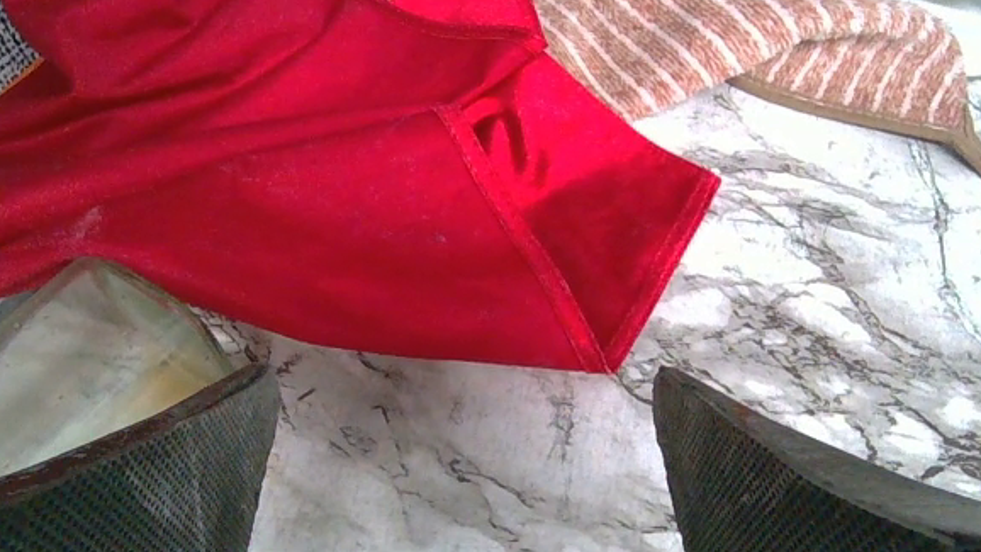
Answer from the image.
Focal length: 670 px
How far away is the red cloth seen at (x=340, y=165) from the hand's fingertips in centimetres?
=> 11
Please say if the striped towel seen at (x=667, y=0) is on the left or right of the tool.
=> right
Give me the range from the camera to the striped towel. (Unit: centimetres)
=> 30
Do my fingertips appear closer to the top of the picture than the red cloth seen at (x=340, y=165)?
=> no
